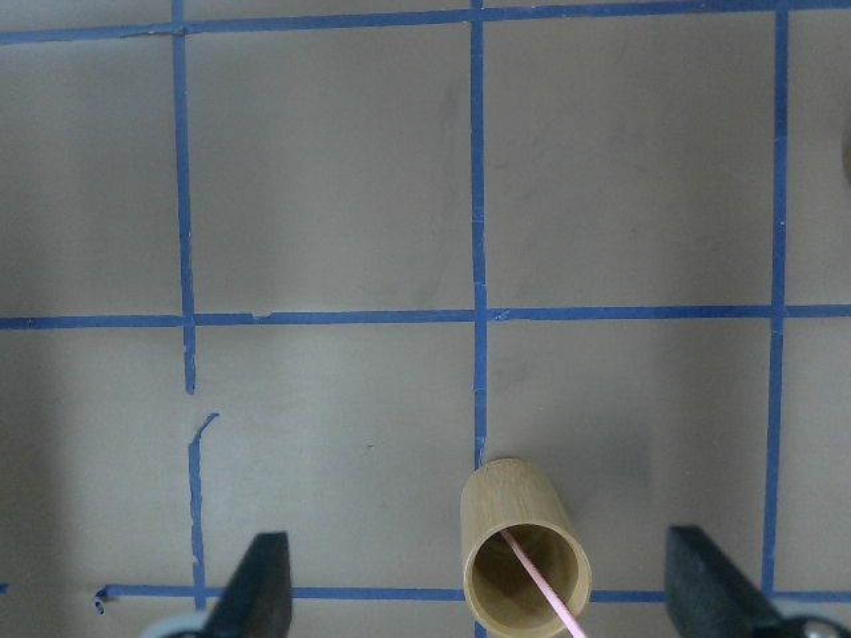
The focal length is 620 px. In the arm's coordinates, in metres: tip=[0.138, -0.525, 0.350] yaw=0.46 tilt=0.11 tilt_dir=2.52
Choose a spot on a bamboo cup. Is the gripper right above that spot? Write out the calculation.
Bamboo cup: pixel (507, 495)
Where the gripper would land: (467, 383)
Offset right in the picture: about 0.027 m
Offset up in the picture: about -0.070 m
Picture right, in the arm's axes = (cos(yaw), sin(yaw)) = (cos(0.46), sin(0.46)) = (0.896, 0.444)
Picture up, in the arm's axes = (-sin(yaw), cos(yaw)) = (-0.444, 0.896)
Move = offset right * picture right + offset up * picture up = 0.027 * (0.896, 0.444) + (-0.070) * (-0.444, 0.896) = (0.055, -0.051) m
New position = tip + move = (0.138, -0.525) + (0.055, -0.051) = (0.193, -0.576) m
Length of the move = sqrt(0.055^2 + (-0.051)^2) = 0.075 m
Lined up (within 0.02 m)? 0.075 >= 0.02, so no
